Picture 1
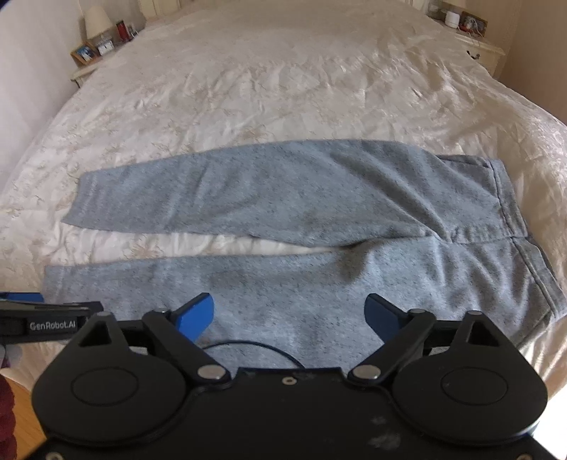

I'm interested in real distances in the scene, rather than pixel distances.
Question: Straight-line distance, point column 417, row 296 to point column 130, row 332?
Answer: Around 0.330 m.

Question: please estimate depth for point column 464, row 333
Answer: Around 0.066 m.

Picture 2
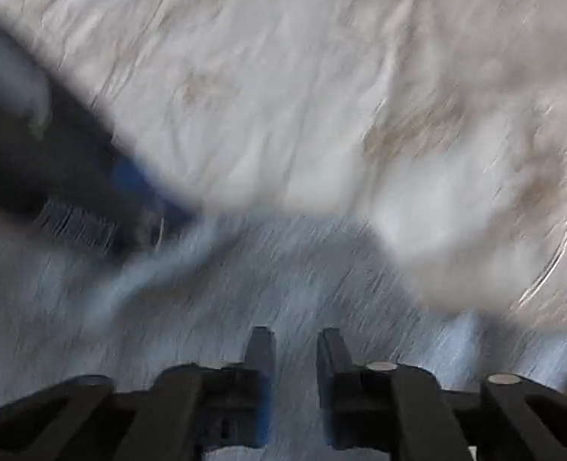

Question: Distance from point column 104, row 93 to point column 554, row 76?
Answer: Around 0.276 m.

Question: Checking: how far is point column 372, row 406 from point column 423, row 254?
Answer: Around 0.135 m.

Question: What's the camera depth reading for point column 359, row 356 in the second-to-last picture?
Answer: Around 0.282 m.

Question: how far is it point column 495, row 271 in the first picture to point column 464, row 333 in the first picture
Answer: Around 0.352 m.

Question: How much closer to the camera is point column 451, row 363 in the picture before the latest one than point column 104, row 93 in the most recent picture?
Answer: 0.300 m.

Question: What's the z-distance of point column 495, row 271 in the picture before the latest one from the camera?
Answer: Around 0.303 m.

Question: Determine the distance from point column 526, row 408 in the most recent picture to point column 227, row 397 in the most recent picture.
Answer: Around 0.051 m.

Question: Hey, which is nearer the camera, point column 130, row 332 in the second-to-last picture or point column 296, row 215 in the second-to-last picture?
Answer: Point column 130, row 332 in the second-to-last picture.

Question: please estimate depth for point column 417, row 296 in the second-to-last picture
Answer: Around 0.310 m.

